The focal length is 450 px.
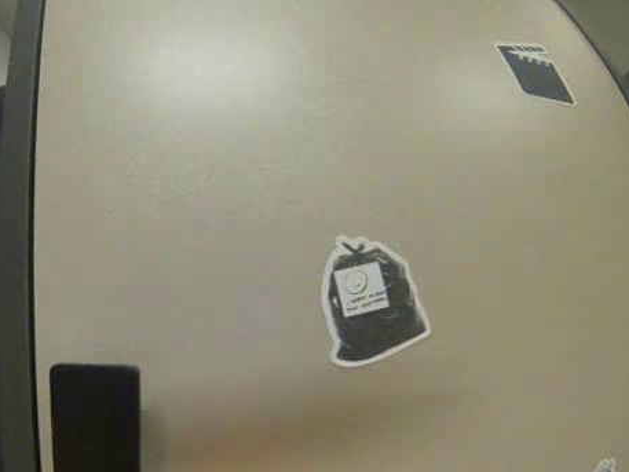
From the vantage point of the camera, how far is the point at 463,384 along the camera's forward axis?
0.604 ft

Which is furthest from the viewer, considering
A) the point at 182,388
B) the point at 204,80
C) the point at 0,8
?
the point at 0,8

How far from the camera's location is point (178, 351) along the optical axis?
0.553ft

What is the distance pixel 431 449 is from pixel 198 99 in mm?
207

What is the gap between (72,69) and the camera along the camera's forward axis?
197 millimetres

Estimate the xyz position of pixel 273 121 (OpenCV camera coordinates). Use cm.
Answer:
(-1.5, -5.9, 19.9)

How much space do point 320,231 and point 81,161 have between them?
115 mm

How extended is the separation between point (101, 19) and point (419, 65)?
0.17 meters

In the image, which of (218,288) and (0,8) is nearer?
(218,288)

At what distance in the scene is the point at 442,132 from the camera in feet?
0.69

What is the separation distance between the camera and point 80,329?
0.539 ft

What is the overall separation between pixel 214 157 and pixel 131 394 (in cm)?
11.9

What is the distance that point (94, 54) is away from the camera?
200 mm

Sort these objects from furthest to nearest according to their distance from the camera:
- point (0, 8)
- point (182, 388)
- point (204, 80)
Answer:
point (0, 8) → point (204, 80) → point (182, 388)

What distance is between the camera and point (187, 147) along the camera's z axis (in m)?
0.19

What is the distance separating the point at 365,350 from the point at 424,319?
1.21 inches

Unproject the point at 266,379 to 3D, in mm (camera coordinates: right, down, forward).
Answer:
(-17, 65, 172)

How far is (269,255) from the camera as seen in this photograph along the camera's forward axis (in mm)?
184

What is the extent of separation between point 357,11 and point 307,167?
0.12 metres

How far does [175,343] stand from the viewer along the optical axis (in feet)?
0.56

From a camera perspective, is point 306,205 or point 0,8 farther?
point 0,8

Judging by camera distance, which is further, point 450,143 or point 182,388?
point 450,143

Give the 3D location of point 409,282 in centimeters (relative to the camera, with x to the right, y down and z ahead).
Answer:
(4.2, 2.1, 19.0)
